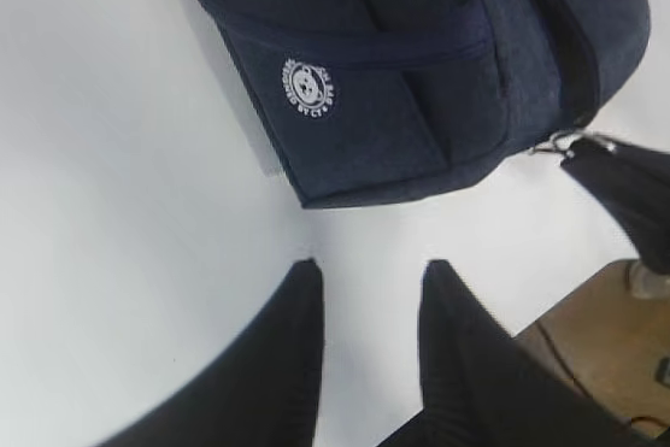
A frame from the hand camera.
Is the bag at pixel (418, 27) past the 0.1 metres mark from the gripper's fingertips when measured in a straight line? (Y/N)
Y
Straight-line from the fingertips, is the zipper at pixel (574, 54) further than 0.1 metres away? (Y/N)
Y
